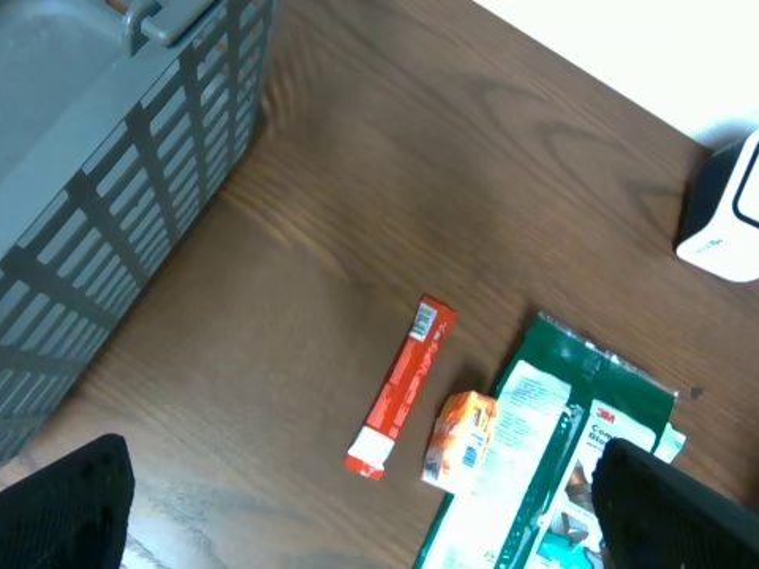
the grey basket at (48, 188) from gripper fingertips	17 centimeters
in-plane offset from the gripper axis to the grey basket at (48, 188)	12 centimeters left; 2 centimeters up
